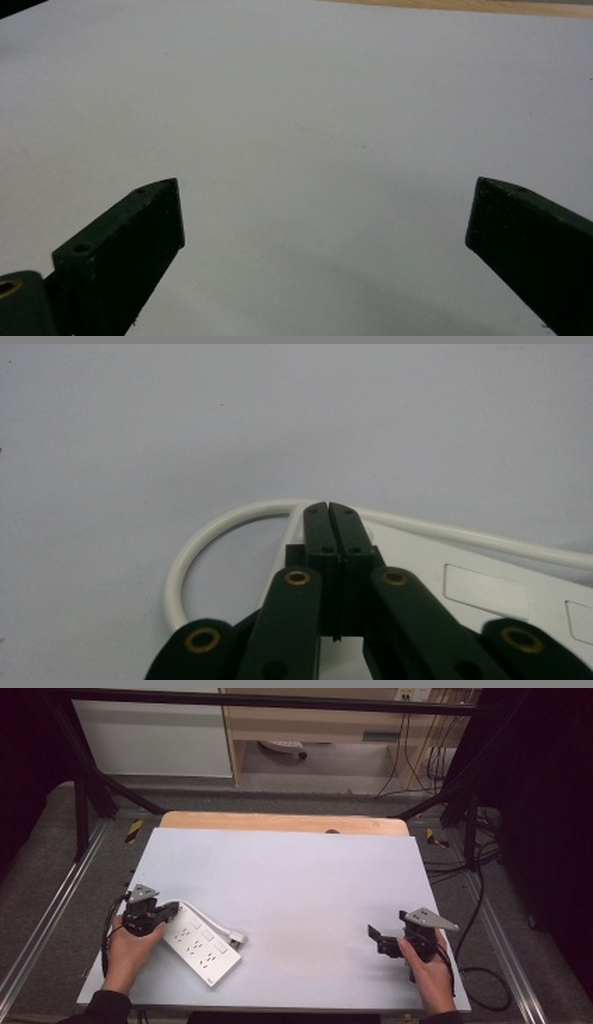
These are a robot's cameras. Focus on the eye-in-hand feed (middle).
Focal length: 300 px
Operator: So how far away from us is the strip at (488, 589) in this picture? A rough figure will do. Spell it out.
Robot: Eleven centimetres
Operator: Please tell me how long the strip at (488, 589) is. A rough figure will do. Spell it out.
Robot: Three centimetres
